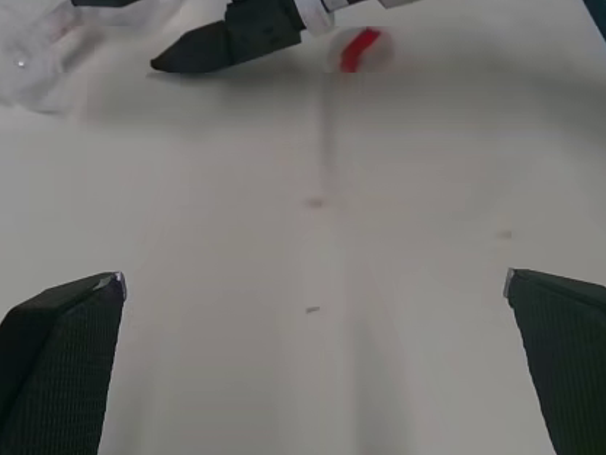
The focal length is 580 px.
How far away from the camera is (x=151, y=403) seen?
200 millimetres

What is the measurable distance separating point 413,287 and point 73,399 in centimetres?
17.8

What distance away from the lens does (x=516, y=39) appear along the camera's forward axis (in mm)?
380

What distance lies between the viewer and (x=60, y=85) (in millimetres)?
349

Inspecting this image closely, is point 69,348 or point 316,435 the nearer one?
point 69,348

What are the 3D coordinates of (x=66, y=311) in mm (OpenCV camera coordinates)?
(-33, 12, 77)

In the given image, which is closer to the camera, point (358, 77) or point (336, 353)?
point (336, 353)

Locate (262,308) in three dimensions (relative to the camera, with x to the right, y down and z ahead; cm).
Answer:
(-1.6, 3.3, 23.0)

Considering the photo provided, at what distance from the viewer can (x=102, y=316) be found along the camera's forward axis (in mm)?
91

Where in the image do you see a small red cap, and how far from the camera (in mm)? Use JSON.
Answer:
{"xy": [358, 48], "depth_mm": 370}

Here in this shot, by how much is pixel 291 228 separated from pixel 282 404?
0.086m

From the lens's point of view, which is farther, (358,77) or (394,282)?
(358,77)

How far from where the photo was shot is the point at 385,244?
0.831ft

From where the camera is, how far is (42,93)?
13.53 inches

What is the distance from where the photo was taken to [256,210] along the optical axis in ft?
0.885

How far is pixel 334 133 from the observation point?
0.311 m

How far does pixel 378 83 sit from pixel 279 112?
64 mm

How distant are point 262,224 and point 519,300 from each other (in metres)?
0.171
